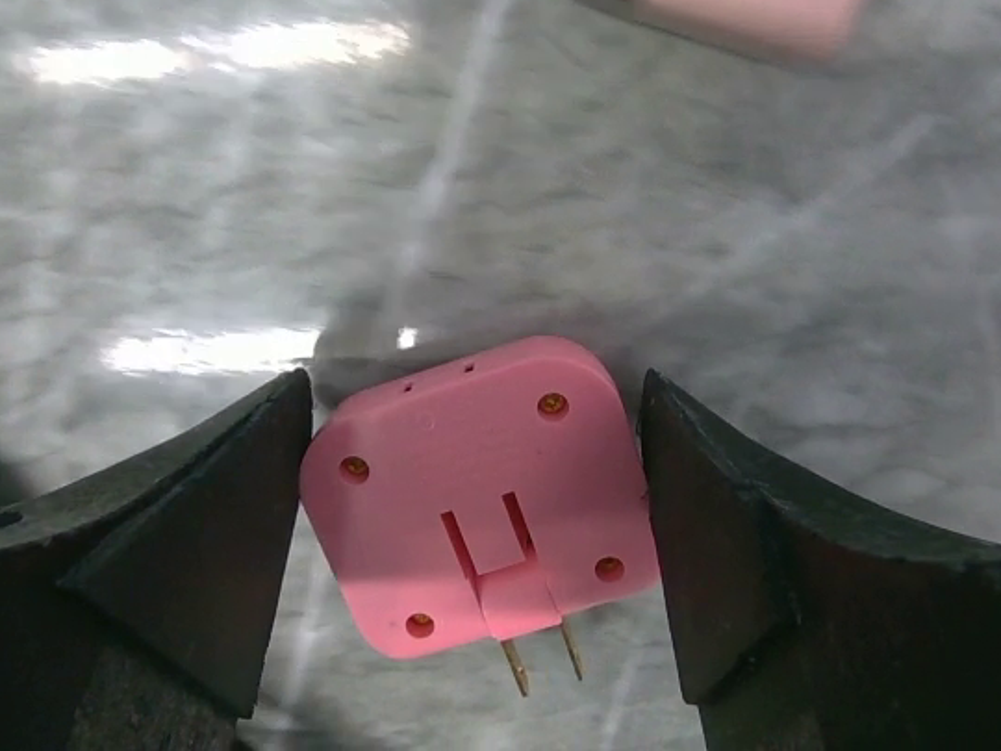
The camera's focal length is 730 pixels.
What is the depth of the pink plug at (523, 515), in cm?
14.2
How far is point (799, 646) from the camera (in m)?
0.069
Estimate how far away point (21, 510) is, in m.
0.082
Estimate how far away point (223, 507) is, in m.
0.104
